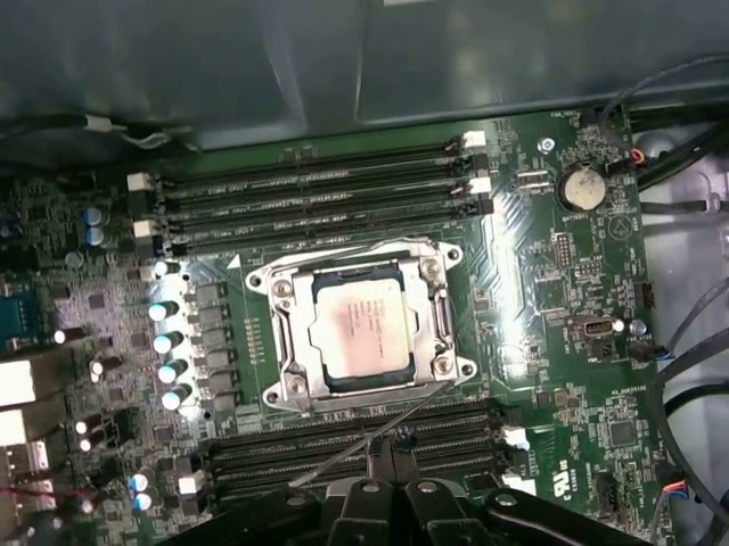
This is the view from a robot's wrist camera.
Relative to the camera, pixel <665, 113> sits at a depth of 23.7 cm.
In the depth comparison of pixel <406, 42> and pixel <134, 350>, the closer one is pixel <406, 42>.
Pixel <289, 29> lies at roughly 11.9 cm from the camera.
Measured from the camera, the farther of pixel <594, 116> and pixel <680, 58> is pixel <594, 116>.
Pixel <116, 295> has a depth from the camera of 21.2 cm.
distance from pixel <289, 29> to pixel <134, 350> is roughly 16.4 cm
